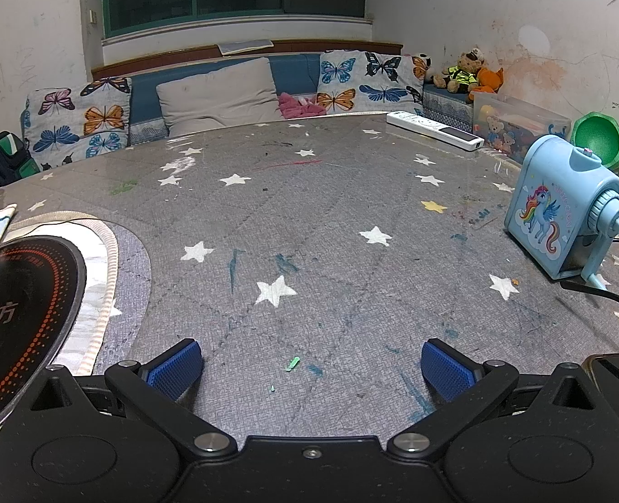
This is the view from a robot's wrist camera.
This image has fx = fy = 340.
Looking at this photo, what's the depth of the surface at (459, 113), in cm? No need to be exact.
150
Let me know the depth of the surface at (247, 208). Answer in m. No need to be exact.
0.27
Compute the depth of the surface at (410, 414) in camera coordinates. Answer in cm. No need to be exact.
13
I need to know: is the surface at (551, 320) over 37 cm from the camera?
no
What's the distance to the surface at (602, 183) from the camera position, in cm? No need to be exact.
15
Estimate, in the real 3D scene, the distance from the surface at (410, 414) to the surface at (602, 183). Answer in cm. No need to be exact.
18
